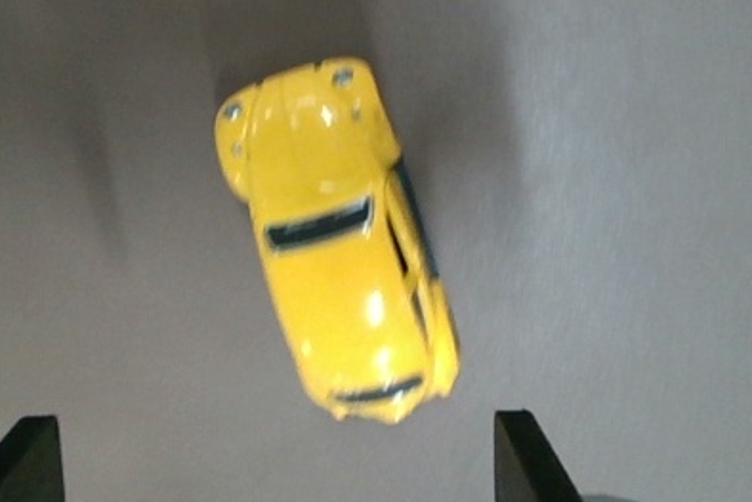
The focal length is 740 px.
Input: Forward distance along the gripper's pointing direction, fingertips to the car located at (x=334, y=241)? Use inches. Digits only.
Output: 1.0
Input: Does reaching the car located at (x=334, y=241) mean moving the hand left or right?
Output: right
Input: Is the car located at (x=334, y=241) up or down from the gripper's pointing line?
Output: up
